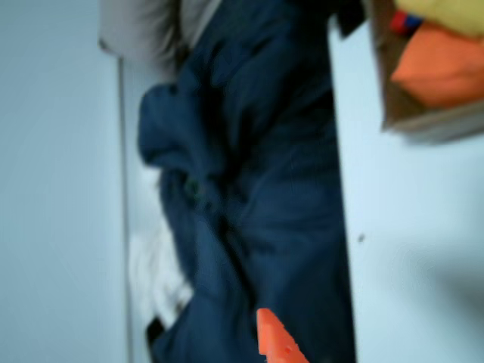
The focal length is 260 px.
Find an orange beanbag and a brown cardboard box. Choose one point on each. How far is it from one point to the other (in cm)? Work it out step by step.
Orange beanbag: pixel (441, 67), depth ~ 16.3 cm
Brown cardboard box: pixel (407, 116), depth ~ 20.6 cm
Offset across the image ~ 2.1 cm
Depth offset = 20.6 - 16.3 = 4.3 cm
Straight-line distance = sqrt(offset across the image**2 + depth offset**2) = sqrt(2.1**2 + 4.3**2) = 4.8 cm
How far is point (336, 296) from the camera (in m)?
0.439
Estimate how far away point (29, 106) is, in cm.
98.7
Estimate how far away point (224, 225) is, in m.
0.633
